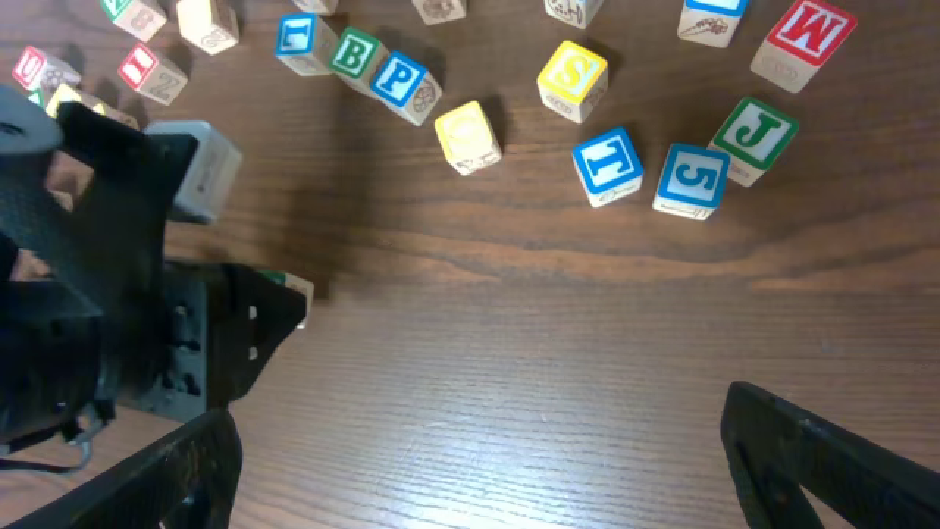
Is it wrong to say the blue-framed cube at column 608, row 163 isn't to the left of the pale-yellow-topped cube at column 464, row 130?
no
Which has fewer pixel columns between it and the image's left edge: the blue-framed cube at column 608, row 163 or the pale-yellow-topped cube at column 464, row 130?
the pale-yellow-topped cube
